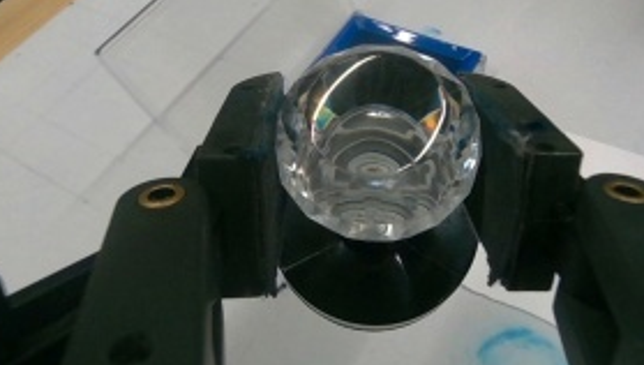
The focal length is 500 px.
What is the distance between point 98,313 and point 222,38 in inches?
8.57

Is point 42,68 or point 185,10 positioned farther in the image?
point 42,68

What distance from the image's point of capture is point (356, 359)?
0.21 metres

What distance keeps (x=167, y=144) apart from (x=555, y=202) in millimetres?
251

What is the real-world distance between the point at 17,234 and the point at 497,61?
285 millimetres

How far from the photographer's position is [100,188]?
286mm

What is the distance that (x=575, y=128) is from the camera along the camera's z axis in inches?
10.03

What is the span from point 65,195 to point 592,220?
282mm

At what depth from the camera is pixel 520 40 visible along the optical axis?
0.29 meters

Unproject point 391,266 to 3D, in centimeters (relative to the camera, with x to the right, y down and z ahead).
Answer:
(1.5, 1.8, 11.2)

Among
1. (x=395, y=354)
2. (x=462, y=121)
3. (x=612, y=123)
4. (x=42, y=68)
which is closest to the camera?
(x=462, y=121)

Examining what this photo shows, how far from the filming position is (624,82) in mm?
264

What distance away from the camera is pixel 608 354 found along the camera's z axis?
0.07 m

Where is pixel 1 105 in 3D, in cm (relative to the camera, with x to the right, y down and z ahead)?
(-21.2, -5.2, 33.6)

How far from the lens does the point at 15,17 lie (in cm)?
41.7

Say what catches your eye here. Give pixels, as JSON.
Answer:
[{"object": "stamp", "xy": [379, 149]}]

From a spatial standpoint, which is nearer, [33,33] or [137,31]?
[137,31]

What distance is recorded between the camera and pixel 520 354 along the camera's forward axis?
205 mm
